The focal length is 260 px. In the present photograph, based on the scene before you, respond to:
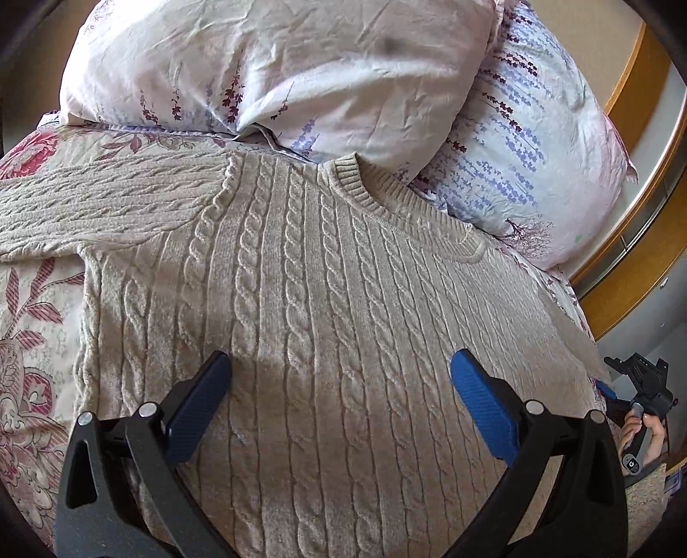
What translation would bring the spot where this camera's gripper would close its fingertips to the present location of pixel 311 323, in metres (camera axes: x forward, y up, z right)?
(0.009, 0.012, -0.016)

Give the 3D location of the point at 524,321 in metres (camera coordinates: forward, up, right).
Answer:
(0.255, -0.049, 0.215)

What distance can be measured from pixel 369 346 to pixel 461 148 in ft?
0.934

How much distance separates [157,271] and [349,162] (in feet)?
0.656

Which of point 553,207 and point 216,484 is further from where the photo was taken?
point 553,207

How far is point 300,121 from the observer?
224mm

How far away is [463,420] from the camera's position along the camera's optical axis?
137 millimetres

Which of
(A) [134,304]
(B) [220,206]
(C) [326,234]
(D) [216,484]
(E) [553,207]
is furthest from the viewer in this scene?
(E) [553,207]

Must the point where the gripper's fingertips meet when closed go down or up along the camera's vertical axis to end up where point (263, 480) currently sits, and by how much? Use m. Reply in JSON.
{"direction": "down", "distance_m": 0.045}

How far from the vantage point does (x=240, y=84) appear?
0.184 meters

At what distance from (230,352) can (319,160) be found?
225mm

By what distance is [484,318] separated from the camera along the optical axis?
22.1 centimetres

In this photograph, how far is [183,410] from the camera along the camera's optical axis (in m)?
0.063

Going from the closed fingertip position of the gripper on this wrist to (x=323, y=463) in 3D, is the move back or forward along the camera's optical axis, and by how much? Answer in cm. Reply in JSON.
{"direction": "back", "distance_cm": 3.7}

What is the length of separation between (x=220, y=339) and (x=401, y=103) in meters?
0.251

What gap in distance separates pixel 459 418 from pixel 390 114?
0.263 m

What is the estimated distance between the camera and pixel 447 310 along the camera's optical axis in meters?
0.203

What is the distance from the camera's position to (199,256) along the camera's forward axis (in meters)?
0.132

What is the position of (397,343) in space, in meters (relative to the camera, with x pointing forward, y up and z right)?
(0.157, -0.039, 0.034)

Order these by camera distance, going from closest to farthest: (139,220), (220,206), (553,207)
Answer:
(139,220) → (220,206) → (553,207)

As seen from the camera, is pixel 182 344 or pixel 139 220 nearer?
pixel 182 344

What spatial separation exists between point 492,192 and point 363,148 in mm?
198

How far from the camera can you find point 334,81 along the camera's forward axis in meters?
0.185

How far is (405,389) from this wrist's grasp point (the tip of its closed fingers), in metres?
0.045

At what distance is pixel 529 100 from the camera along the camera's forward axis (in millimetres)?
218

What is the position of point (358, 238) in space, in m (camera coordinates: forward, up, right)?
(0.213, 0.034, 0.013)
